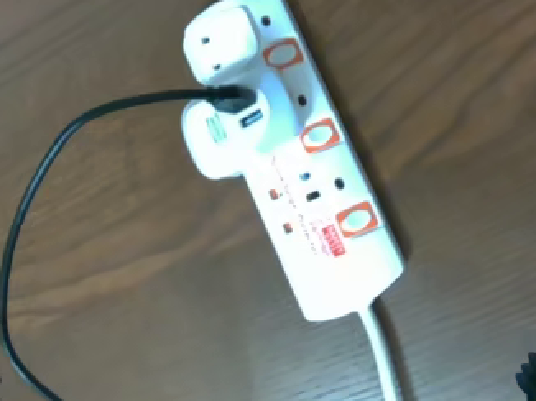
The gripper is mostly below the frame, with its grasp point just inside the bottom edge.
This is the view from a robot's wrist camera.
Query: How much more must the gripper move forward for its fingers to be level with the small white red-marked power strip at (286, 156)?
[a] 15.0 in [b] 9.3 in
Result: [b]
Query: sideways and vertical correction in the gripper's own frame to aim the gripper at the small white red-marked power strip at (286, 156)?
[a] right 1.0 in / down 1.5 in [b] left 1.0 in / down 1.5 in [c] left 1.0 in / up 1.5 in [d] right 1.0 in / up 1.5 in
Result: [a]
